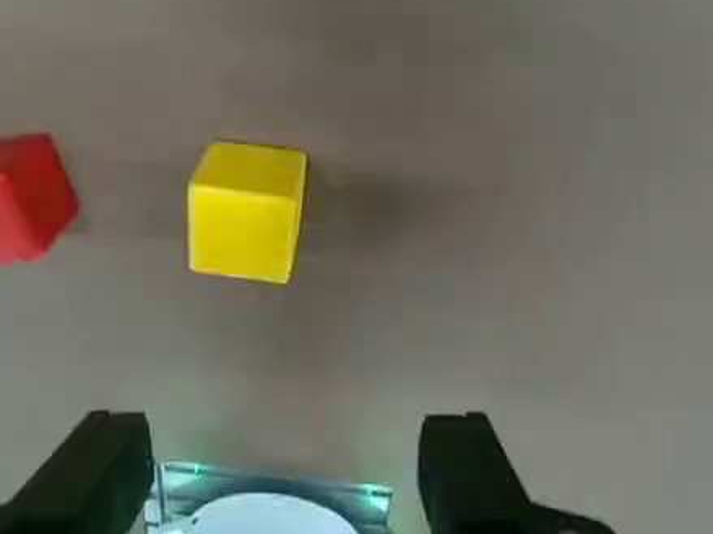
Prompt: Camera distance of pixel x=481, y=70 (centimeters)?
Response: 29.0 centimeters

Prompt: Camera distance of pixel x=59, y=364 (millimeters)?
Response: 416 millimeters

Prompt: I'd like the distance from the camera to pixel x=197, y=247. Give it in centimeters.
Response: 29.2 centimeters

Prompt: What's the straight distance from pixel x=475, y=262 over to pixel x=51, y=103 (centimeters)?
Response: 23.9 centimeters

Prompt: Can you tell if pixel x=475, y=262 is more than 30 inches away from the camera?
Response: no

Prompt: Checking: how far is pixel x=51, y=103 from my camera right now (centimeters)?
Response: 30.6 centimeters

